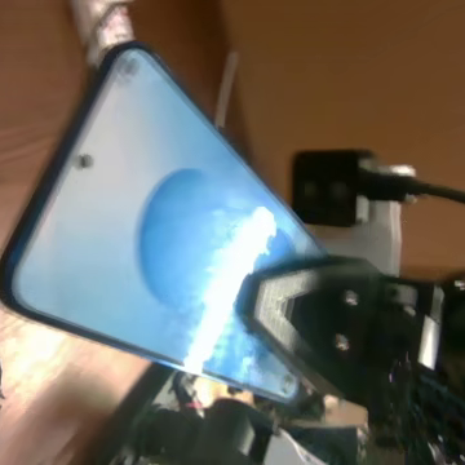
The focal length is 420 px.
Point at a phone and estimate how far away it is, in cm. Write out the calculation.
Location: (154, 221)
Edge pixels: (138, 354), (216, 129)
Span in pixels = sqrt((216 - 138)^2 + (354 - 129)^2) = 238 px
True span ≈ 7.4 cm
Distance = focal length * true span / span in pixels = 420 * 7.4 / 238 = 13.1 cm
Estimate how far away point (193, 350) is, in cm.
14.0
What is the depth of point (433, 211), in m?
0.737
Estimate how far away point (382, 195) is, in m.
0.221
